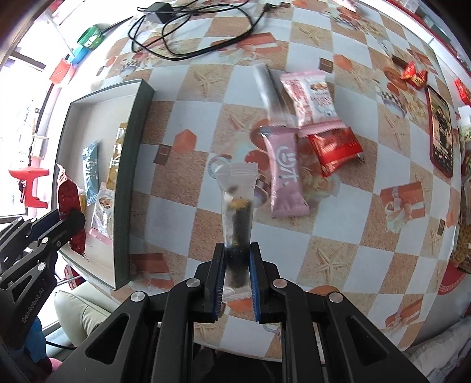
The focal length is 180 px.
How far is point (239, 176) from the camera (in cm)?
11.4
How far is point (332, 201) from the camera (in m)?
0.179
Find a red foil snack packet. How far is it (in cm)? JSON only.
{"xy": [337, 146], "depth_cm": 15.2}
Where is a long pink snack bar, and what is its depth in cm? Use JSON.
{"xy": [288, 202], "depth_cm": 17.7}
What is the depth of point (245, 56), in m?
0.185
